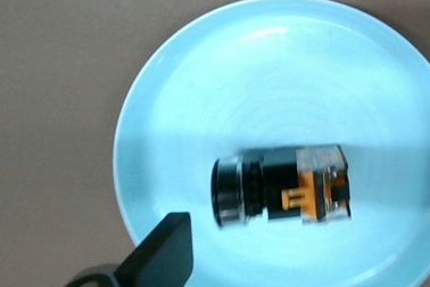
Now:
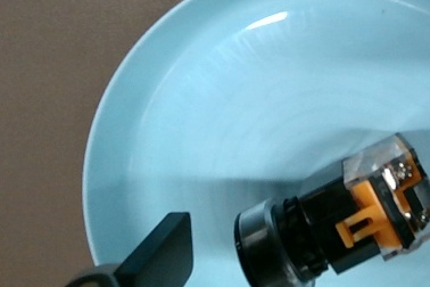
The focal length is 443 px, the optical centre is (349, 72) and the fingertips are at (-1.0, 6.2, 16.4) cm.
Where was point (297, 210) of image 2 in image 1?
[257, 168]
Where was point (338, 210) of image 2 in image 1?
[286, 182]
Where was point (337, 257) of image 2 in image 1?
[273, 210]
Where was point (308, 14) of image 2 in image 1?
[278, 32]
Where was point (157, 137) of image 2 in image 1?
[166, 114]
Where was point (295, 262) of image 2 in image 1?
[246, 203]
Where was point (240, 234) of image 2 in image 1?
[217, 172]
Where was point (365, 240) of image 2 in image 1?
[295, 208]
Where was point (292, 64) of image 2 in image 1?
[265, 67]
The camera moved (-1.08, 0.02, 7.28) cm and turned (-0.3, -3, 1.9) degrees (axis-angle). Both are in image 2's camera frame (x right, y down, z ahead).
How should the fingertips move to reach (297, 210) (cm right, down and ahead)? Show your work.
In image 1: (257, 168)
Lens distortion: small
Corrected for the turn = (257, 168) rotated by (0.3, 3, -1.9) degrees = (284, 167)
Shift in y = 167 - 210 = -43 px
Pixels from centre = 167 - 72 = 95 px
Depth = (focal length * move down - pixels from centre * move ahead) / shift = (443 * 0.02 - 95 * 7.28) / (-43) = (8.86 - 691.6) / (-43) = -682.74 / (-43) = 15.9 cm
Right of the camera = (x - centre x) * depth / focal length = (297 - 349) * 15.9 / 443 = -1.9 cm
Down from the camera = (y - centre y) * depth / focal length = (210 - 72) * 15.9 / 443 = 5.0 cm
From the fingertips = (right, down, depth) - fingertips = (-1.9, 5.0, 15.9) - (-1.0, 6.2, 16.4) = (-0.9, -1.2, -0.5) cm
Between the fingers? maybe
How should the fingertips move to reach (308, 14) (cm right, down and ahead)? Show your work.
In image 1: (278, 32)
Lens distortion: small
Corrected for the turn = (278, 32) rotated by (0.3, 3, -1.9) degrees = (300, 32)
Shift in y = 32 - 14 = 18 px
Pixels from centre = 32 - 72 = -40 px
Depth = (focal length * move down - pixels from centre * move ahead) / shift = (443 * 0.02 - (-40) * 7.28) / 18 = (8.86 - (-291.2)) / 18 = 300.06 / 18 = 16.7 cm
Right of the camera = (x - centre x) * depth / focal length = (308 - 349) * 16.7 / 443 = -1.5 cm
Down from the camera = (y - centre y) * depth / focal length = (14 - 72) * 16.7 / 443 = -2.2 cm
From the fingertips = (right, down, depth) - fingertips = (-1.5, -2.2, 16.7) - (-1.0, 6.2, 16.4) = (-0.5, -8.4, 0.3) cm
Between the fingers? no
